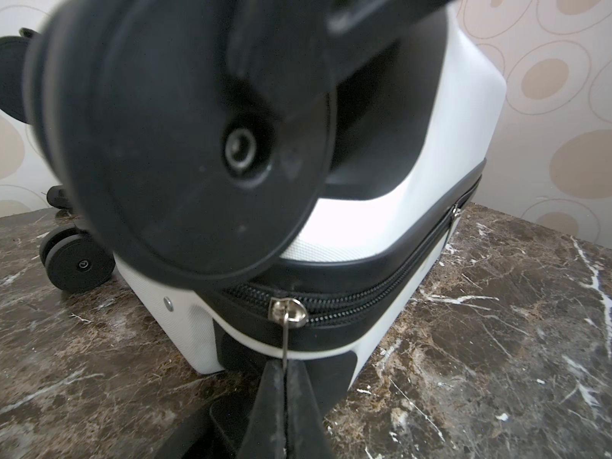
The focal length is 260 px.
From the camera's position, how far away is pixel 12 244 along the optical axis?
0.981ft

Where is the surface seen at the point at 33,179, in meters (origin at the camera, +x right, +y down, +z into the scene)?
(-0.458, -0.078, 0.391)

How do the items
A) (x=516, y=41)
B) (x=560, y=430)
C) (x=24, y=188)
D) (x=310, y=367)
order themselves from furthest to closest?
(x=516, y=41)
(x=24, y=188)
(x=560, y=430)
(x=310, y=367)

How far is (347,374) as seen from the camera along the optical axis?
0.426 feet

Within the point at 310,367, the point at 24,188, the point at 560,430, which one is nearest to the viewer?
the point at 310,367

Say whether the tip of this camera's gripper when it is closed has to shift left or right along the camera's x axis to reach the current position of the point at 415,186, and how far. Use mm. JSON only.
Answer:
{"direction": "right", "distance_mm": 48}

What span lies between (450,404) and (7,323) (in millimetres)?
382

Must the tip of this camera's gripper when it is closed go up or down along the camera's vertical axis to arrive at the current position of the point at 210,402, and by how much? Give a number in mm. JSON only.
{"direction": "down", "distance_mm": 65}

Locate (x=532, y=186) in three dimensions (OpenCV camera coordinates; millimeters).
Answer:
(431, -78, 534)

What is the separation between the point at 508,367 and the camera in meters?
0.236

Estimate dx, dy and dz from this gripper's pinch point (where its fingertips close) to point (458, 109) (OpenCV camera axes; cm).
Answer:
(7.1, -9.7, 1.8)

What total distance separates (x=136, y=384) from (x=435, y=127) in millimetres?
242

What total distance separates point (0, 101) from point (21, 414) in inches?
8.09

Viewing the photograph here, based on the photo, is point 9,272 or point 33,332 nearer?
point 33,332

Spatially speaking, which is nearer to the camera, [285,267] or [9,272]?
[285,267]

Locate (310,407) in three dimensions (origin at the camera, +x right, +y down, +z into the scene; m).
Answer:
(0.001, 0.046, 0.071)

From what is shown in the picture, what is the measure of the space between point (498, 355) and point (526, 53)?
1.686 feet

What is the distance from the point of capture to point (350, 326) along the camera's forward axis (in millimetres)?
101

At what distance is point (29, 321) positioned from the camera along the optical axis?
214mm

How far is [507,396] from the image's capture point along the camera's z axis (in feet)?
0.706

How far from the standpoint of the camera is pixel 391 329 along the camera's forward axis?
0.838ft

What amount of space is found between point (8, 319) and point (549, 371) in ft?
1.586

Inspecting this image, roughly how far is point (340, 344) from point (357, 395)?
0.125 meters

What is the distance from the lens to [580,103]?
46.3 cm

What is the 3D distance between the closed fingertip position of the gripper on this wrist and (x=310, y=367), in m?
0.013

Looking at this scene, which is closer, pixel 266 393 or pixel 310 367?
pixel 266 393

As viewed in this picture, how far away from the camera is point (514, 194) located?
55.7cm
